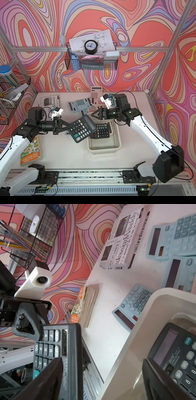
Input: How far is the box at [165, 299] from where the picture was taken?
Output: 202 millimetres, roughly.
Input: Say the move that gets the fingers lined up with the box at [165, 299].
Output: Shift it 110 millimetres right and 2 millimetres up.
